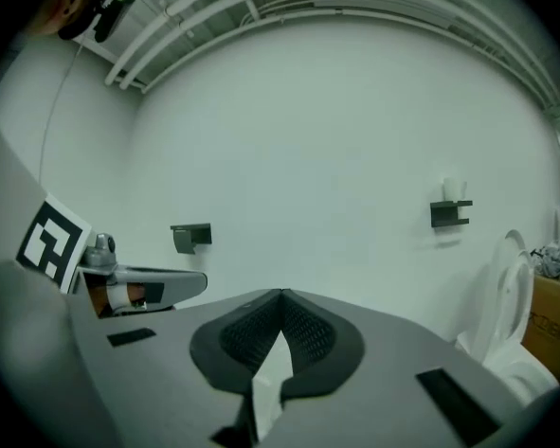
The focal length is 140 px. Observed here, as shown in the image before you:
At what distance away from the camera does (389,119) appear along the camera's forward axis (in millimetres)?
429

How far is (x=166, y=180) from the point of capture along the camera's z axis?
2.442 ft

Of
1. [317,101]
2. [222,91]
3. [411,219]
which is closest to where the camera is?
[411,219]

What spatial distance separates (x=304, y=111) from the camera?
521 mm

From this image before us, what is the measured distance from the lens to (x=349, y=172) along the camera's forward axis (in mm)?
491

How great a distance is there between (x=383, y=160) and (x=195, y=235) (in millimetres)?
845

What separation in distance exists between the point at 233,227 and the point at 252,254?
5.67 inches

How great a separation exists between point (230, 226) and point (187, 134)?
2.167 feet

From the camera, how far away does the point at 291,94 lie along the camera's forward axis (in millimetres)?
531

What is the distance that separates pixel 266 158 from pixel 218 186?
26.2cm

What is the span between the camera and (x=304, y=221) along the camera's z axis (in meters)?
0.54

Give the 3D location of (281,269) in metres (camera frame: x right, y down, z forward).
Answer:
(0.007, 0.185, 0.568)

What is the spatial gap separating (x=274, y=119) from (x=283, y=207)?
1.336ft

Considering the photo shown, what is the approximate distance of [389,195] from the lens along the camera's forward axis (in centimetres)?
45.4

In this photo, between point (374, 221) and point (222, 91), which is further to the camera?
point (222, 91)

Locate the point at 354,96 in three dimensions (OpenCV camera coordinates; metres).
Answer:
(0.331, -0.571, 0.459)

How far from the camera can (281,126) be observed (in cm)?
54.9

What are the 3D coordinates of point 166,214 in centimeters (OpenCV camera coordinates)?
(-69.1, -5.2, 74.5)

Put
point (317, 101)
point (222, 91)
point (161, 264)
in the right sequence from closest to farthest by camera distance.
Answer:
1. point (317, 101)
2. point (222, 91)
3. point (161, 264)

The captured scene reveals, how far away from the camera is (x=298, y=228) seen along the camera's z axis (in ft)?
1.80

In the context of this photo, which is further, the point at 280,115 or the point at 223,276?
the point at 223,276

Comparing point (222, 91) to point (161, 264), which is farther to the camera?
point (161, 264)

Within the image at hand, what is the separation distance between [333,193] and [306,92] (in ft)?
1.66
